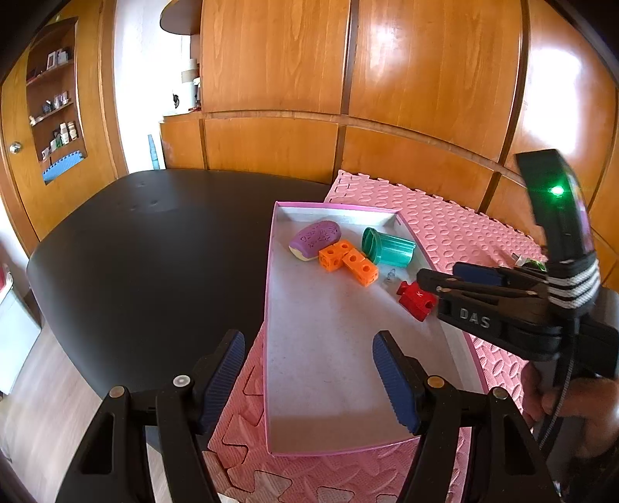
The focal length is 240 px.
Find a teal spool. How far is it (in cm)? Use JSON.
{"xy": [383, 248], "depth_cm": 26.3}
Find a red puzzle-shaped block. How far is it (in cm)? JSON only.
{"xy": [416, 301], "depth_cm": 22.8}
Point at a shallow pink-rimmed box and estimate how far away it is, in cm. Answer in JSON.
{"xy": [325, 397], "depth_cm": 16.9}
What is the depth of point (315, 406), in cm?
16.3
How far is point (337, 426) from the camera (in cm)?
15.3
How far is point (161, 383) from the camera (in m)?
0.18
